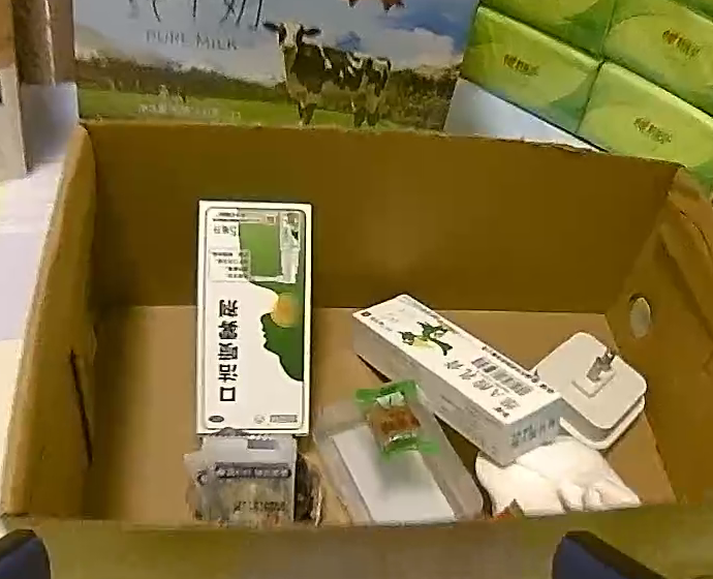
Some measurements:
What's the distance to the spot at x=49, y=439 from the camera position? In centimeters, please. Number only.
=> 26
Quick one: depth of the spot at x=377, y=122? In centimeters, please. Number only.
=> 54
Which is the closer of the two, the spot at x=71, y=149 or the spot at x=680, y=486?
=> spot at x=71, y=149
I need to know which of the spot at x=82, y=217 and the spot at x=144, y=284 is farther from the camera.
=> spot at x=144, y=284
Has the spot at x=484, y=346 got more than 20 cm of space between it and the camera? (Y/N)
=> Y
